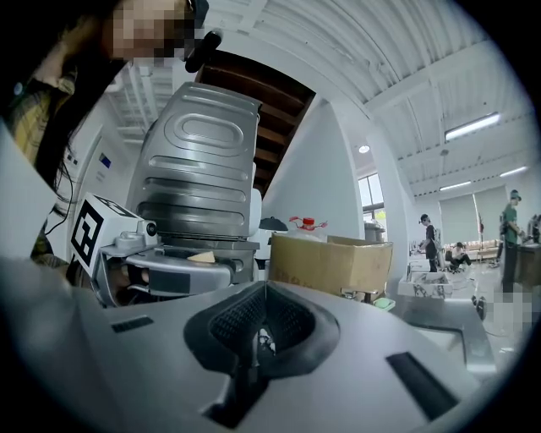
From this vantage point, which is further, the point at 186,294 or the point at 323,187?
the point at 323,187

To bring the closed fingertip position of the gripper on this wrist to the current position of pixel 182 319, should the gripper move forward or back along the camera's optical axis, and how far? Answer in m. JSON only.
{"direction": "back", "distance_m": 0.063}

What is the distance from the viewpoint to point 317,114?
119.7 cm

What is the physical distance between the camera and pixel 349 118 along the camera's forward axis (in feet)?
3.919

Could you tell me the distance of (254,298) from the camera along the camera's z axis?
90 mm

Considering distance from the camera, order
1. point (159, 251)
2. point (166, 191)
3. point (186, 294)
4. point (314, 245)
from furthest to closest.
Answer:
1. point (314, 245)
2. point (166, 191)
3. point (159, 251)
4. point (186, 294)

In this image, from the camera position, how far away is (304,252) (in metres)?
0.533

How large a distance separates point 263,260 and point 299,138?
1.475 metres

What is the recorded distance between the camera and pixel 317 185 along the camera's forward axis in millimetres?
1157

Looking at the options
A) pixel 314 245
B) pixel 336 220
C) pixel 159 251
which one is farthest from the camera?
pixel 336 220

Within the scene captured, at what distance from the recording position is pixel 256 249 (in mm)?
499

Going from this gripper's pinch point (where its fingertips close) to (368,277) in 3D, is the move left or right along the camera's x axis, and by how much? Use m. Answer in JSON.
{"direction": "right", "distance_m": 0.407}

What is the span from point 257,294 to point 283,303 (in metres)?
0.024

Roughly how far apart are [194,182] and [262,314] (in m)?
0.472

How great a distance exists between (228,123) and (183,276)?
660 millimetres

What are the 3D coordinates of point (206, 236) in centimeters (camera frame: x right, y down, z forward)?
(-22.0, 6.6, 42.4)

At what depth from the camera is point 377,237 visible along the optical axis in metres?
1.188

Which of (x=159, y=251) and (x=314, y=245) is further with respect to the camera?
(x=314, y=245)

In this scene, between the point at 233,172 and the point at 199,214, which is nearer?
the point at 199,214

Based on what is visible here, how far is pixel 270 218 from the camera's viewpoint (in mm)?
1290

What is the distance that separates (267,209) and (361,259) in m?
1.554

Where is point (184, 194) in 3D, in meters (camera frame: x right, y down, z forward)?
(-0.298, -0.085, 0.401)

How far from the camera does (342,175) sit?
37.08 inches

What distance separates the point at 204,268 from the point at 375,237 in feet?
5.355

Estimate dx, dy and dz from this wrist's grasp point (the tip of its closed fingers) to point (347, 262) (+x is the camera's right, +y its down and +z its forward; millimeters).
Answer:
(265, 94, 263)

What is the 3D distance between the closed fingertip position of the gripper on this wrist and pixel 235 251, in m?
0.380

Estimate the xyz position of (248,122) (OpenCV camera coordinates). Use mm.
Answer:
(-106, -489, 556)
